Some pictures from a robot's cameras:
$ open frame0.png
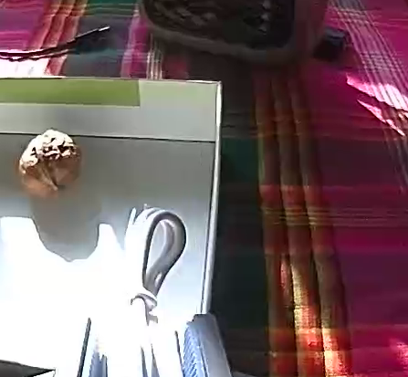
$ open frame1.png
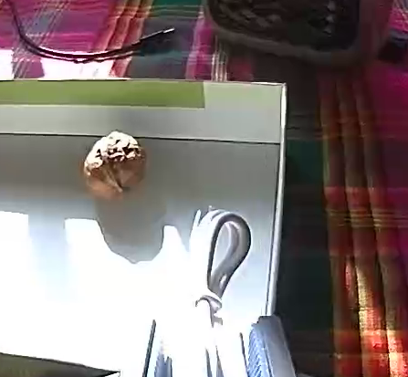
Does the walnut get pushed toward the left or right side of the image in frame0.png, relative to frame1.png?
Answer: Left
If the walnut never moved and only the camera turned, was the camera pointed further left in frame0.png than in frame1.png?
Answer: No
